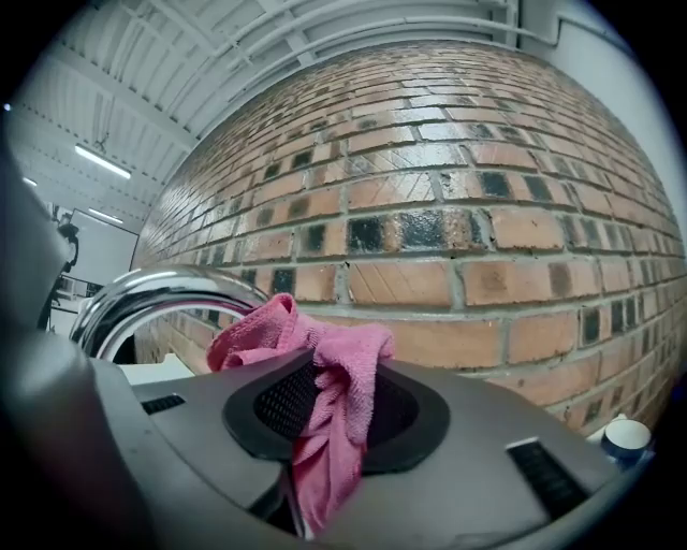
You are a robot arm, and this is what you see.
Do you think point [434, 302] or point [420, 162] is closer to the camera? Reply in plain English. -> That's point [434, 302].
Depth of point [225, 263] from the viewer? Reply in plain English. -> 0.290 metres.
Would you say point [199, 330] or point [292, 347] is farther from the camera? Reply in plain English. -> point [199, 330]
